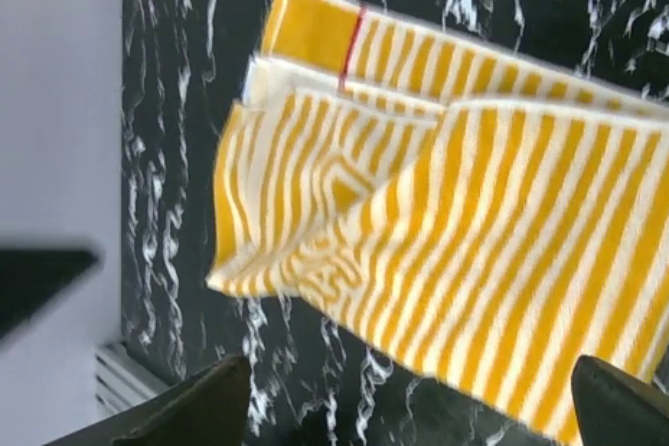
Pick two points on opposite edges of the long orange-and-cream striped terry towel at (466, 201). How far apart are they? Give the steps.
True size ≈ 19.6 cm
Edge pixels: (406, 365), (519, 58)
Size in the image = √((519 - 406)² + (365 - 58)²) = 327 px
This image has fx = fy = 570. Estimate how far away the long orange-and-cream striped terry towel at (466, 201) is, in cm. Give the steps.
Distance from the camera = focal length · true size / size in the image = 570 · 19.6 / 327 = 34.2 cm
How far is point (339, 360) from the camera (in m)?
0.453
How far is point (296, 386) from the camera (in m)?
0.492
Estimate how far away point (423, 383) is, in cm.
40.7
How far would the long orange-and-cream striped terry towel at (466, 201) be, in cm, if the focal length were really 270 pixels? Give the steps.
Distance from the camera = focal length · true size / size in the image = 270 · 19.6 / 327 = 16.2 cm
